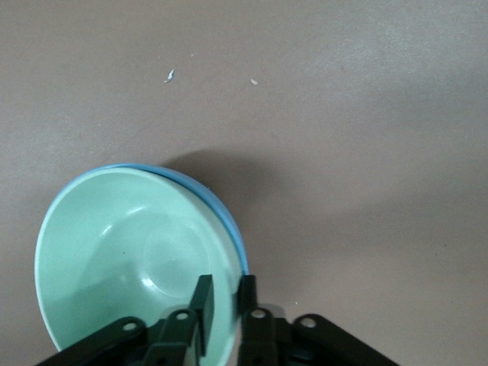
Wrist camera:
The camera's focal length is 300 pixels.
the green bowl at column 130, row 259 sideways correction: 7.0 centimetres left
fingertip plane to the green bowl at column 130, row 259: 4.6 centimetres
